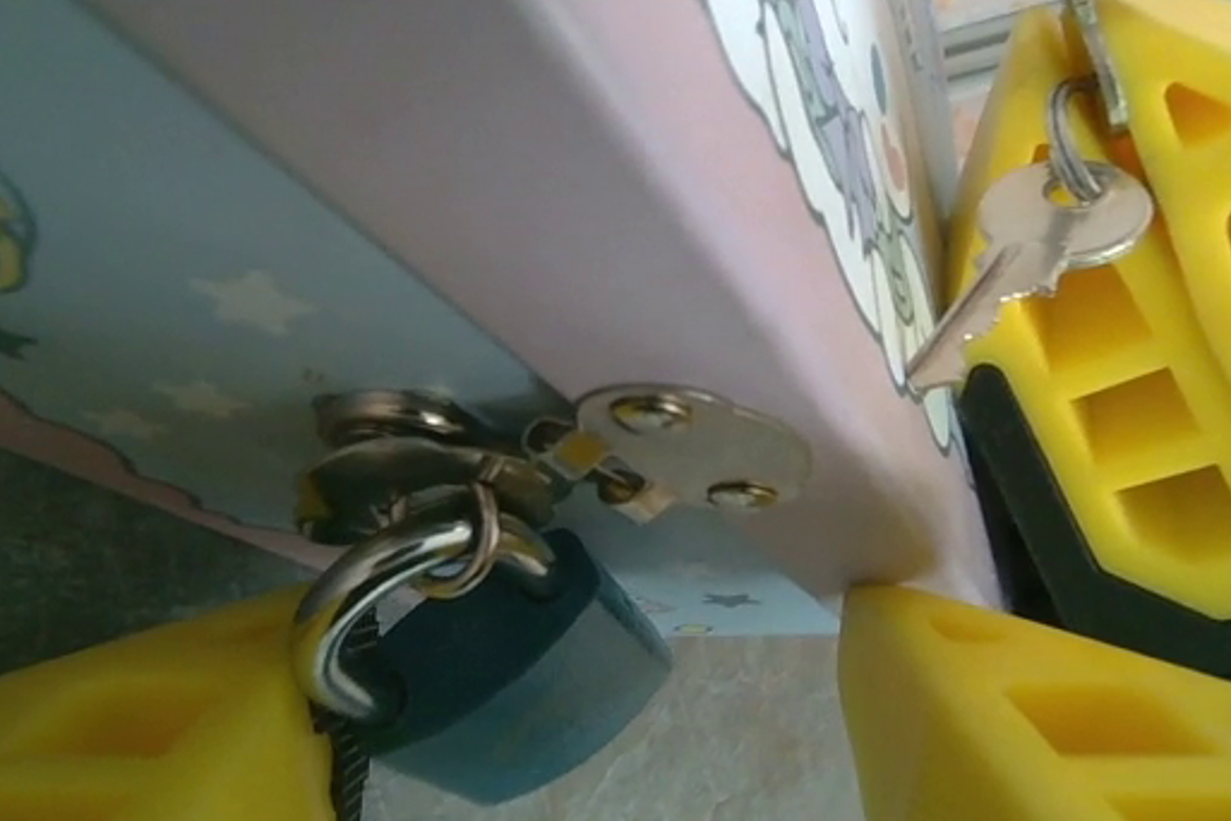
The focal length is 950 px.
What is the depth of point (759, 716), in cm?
23.8
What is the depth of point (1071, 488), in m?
0.10
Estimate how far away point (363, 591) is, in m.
0.07
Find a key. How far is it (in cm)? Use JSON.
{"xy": [1035, 236], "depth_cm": 8.7}
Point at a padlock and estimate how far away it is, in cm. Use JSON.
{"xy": [502, 682], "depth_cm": 7.8}
